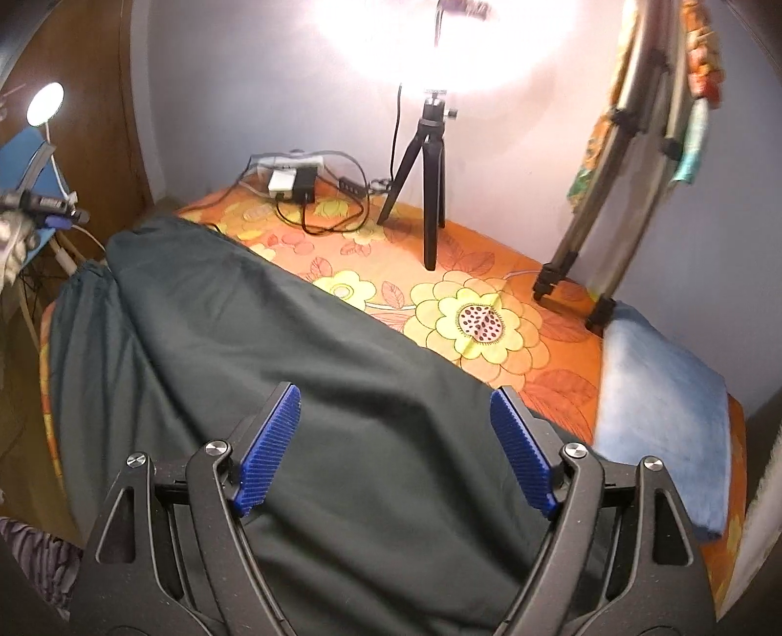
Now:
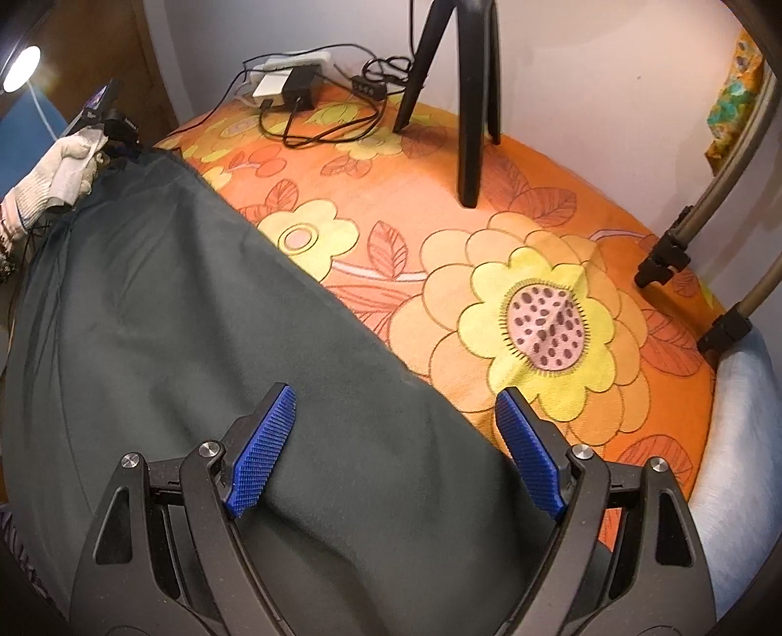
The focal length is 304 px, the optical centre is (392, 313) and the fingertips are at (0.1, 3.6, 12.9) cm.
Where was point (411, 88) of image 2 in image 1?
[392, 197]
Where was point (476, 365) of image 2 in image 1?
[448, 343]
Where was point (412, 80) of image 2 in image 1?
[393, 192]
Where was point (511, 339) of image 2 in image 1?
[463, 330]
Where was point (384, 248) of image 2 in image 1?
[391, 295]
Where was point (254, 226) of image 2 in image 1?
[313, 285]
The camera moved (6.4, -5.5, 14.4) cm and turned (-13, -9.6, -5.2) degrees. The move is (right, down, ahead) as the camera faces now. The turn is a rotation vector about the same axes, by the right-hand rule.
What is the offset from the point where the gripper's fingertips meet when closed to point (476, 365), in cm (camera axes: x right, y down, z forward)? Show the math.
Same point in image 1: (448, 343)
Lens distortion: small
With the camera's turn undone = (448, 343) rotated by (13, 9.6, 5.2) degrees = (503, 281)
Shift in y = 281 − 365 = -84 px
Pixels from centre = 281 − 313 = -32 px
Depth = (focal length × move down − pixels from centre × move ahead) ÷ shift = (304 × (-5.5) − (-32) × 14.4) ÷ (-84) = (-1672 − (-460.8)) ÷ (-84) = -1211.2 ÷ (-84) = 14.4 cm
Right of the camera ≈ 4.1 cm
Down from the camera ≈ 2.6 cm
From the fingertips = (right, down, depth) − fingertips = (4.1, 2.6, 14.4) − (0.1, 3.6, 12.9) = (4.0, -1.0, 1.5) cm
Is that point where the fingertips would close? no
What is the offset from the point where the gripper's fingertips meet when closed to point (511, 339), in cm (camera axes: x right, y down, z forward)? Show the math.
Same point in image 1: (463, 330)
Lens distortion: small
With the camera's turn undone = (463, 330) rotated by (13, 9.6, 5.2) degrees = (522, 269)
Shift in y = 269 − 339 = -70 px
Pixels from centre = 269 − 313 = -44 px
Depth = (focal length × move down − pixels from centre × move ahead) ÷ shift = (304 × (-5.5) − (-44) × 14.4) ÷ (-70) = (-1672 − (-633.6)) ÷ (-70) = -1038.4 ÷ (-70) = 14.8 cm
Right of the camera ≈ 6.2 cm
Down from the camera ≈ 1.4 cm
From the fingertips = (right, down, depth) − fingertips = (6.2, 1.4, 14.8) − (0.1, 3.6, 12.9) = (6.1, -2.2, 1.9) cm
Is that point where the fingertips would close? no
